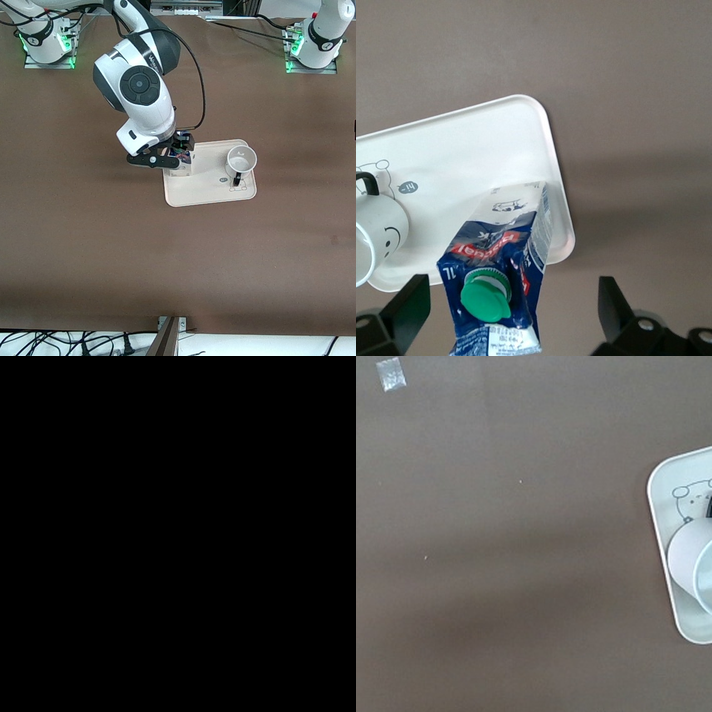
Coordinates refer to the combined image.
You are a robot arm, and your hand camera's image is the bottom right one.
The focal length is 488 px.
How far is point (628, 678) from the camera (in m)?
0.569
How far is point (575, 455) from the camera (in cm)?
51.5
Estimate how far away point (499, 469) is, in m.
0.516
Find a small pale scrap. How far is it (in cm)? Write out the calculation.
Pixel: (389, 375)
Opposite edges: (386, 359), (395, 389)
Apparent span = √((395 - 386)² + (389 - 359)²) = 31 px
True span ≈ 3.1 cm
Depth = focal length × true span / apparent span = 488 × 3.1 / 31 = 48.8 cm
